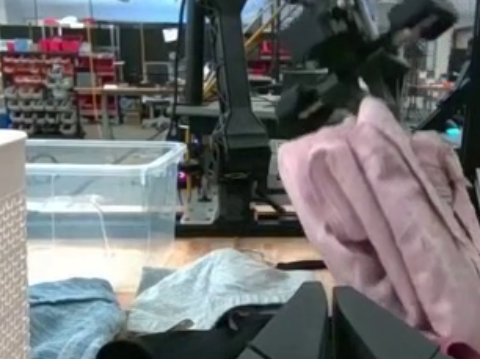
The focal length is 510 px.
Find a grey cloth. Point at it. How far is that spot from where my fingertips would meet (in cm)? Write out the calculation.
Where the fingertips would meet: pixel (328, 306), depth ≈ 11.0 cm
Grey cloth: pixel (226, 281), depth ≈ 49.0 cm
Forward = object depth − fingertip depth = 49.0 − 11.0 = 38.0 cm
Right of the fingertips ≈ -6.3 cm
Down from the fingertips ≈ 4.2 cm
Distance = √(forward² + right² + down²) = √(38.0² + (-6.3)² + 4.2²) = 38.7 cm
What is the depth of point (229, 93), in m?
0.722
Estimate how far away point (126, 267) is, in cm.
58.4
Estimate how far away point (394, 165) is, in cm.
43.6
